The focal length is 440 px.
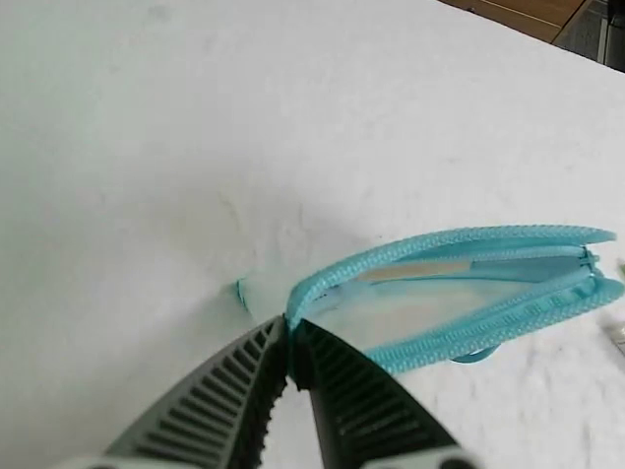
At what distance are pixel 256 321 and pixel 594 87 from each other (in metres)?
0.413

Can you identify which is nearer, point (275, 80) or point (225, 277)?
point (225, 277)

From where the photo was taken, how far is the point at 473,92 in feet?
1.416

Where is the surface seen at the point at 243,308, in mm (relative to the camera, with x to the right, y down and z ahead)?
(-50, 54, 324)

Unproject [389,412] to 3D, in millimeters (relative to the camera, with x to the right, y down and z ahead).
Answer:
(16, 37, 94)

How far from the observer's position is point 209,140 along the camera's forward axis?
37.6 cm

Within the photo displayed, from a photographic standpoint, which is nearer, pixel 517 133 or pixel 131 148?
pixel 131 148

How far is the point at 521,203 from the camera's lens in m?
0.388

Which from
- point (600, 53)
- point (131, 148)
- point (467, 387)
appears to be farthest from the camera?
point (600, 53)

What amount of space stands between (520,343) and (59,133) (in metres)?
0.398

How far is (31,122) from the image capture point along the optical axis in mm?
363

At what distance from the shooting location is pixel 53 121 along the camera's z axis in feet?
1.199

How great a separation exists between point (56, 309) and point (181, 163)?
0.142 m

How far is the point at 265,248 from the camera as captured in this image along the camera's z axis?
1.129ft

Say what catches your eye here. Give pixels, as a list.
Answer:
- blue zip (460,295)

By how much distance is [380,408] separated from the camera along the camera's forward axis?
0.311ft

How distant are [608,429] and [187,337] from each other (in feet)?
1.018

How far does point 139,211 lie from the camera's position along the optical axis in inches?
13.54
